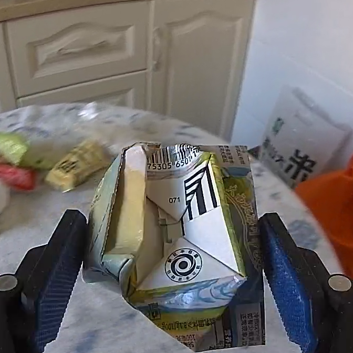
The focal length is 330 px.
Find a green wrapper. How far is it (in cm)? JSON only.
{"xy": [10, 146], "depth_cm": 32.0}
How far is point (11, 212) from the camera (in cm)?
30.3
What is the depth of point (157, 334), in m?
0.218
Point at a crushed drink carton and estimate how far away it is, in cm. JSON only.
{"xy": [175, 240], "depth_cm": 9.5}
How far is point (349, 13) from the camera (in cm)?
75.7
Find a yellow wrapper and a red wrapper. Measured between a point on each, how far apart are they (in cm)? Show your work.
Yellow wrapper: at (78, 169), depth ≈ 33.5 cm
Red wrapper: at (7, 175), depth ≈ 32.6 cm
Offset in the image plane ≈ 8.2 cm
Depth offset = 33.5 − 32.6 = 0.9 cm
Total distance = √(offset in the image plane² + depth offset²) = √(8.2² + 0.9²) = 8.2 cm
